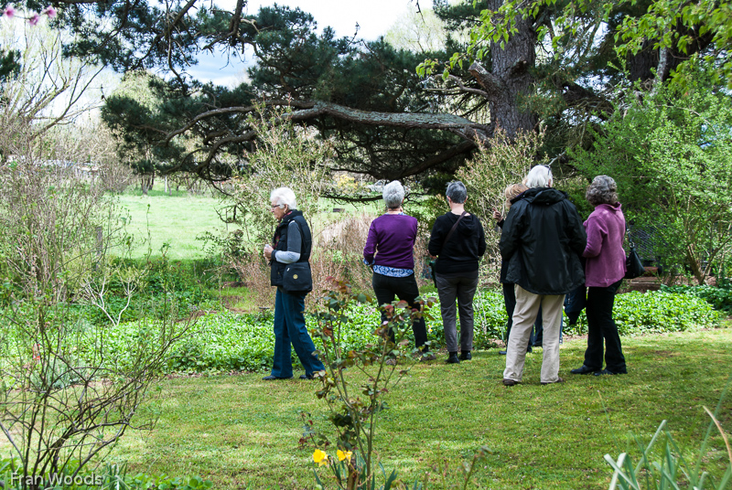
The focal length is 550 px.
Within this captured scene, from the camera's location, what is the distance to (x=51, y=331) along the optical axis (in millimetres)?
2822

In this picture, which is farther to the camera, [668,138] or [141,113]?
[141,113]

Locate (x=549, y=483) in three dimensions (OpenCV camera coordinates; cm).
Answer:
(95, 124, 286)

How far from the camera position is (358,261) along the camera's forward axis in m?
13.0

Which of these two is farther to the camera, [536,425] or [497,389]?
[497,389]

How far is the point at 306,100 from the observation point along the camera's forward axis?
13.9 metres

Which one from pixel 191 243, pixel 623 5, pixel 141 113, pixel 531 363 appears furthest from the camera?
pixel 191 243

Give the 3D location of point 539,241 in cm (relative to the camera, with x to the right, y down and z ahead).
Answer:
(146, -3, 462)

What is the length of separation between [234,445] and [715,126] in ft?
31.5

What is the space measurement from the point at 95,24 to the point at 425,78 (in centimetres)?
742

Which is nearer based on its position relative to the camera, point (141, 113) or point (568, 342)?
point (568, 342)

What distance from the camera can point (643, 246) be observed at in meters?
11.6

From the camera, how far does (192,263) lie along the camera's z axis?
1766 cm

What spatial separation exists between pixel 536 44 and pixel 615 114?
387 centimetres

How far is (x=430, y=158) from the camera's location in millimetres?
14609

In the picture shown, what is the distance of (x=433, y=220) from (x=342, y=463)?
10.7 m

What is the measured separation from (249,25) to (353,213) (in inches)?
263

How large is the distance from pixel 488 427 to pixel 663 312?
5.63 metres

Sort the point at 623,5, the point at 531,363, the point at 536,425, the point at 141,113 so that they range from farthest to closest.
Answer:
the point at 141,113
the point at 623,5
the point at 531,363
the point at 536,425

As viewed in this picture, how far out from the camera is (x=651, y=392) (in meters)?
4.49

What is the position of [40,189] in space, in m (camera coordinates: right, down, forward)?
(-4.31, -0.73, 7.29)

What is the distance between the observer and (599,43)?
11828mm

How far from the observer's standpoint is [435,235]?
223 inches
